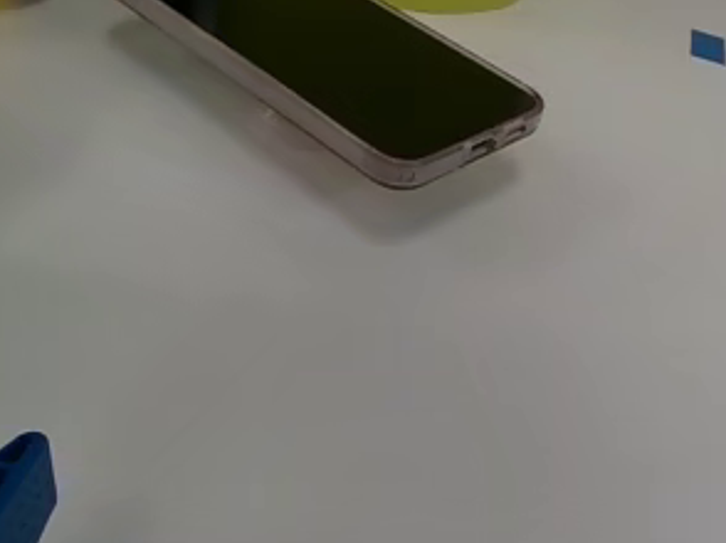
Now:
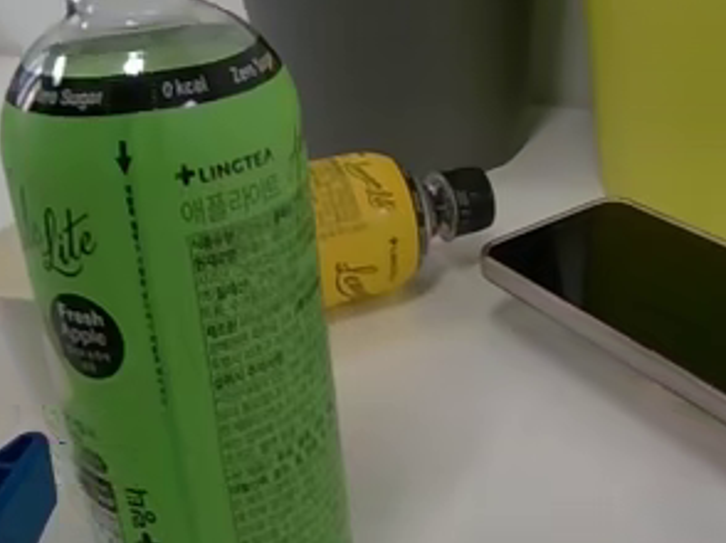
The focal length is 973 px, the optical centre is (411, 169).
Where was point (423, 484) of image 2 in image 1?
[4, 184]
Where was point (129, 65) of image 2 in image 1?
out of view
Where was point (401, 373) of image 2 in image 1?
out of view
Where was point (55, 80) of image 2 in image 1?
out of view
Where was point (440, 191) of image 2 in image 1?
out of view
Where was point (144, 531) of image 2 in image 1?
out of view
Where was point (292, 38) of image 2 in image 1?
out of view
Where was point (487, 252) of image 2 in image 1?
out of view
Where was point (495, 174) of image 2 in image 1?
out of view
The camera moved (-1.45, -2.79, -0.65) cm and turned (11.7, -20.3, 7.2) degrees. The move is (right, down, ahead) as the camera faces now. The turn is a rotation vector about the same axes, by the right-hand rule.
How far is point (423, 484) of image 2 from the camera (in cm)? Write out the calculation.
In image 1: (4, 184)
Lens distortion: small
With the camera's turn undone = (4, 184) rotated by (-11.7, 20.3, -7.2) degrees = (382, 407)
Disparity in y = 407 - 484 = -77 px
Pixels from centre = 407 - 169 = 238 px
Depth = (focal length × move down - pixels from centre × move ahead) / disparity = (973 × (-2.79) - 238 × (-0.65)) / (-77) = (-2714.67 - (-154.7)) / (-77) = -2559.97 / (-77) = 33.2 cm
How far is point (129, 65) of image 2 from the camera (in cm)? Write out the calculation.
In image 1: out of view, so can't triangulate
Depth ≈ 18.8 cm
